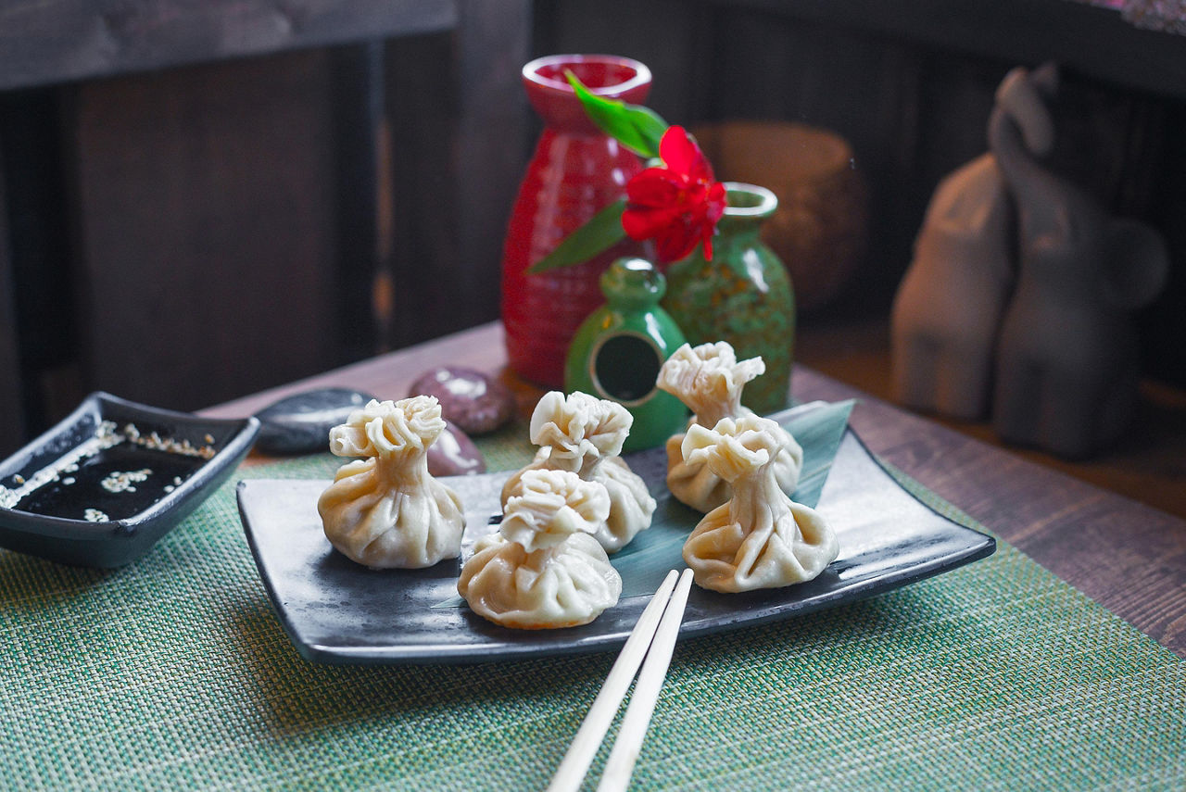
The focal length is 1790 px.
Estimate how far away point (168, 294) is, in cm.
103.9
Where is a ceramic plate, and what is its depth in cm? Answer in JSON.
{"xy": [452, 632], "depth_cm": 61.7}
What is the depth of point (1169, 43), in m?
0.786
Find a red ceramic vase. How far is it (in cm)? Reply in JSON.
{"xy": [563, 208], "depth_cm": 81.3}
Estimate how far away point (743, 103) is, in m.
1.186
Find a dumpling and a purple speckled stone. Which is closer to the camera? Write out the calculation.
Dumpling: pixel (753, 515), depth ≈ 64.5 cm
Purple speckled stone: pixel (467, 397), depth ≈ 78.9 cm
Comparison: 64.5 < 78.9
Answer: dumpling
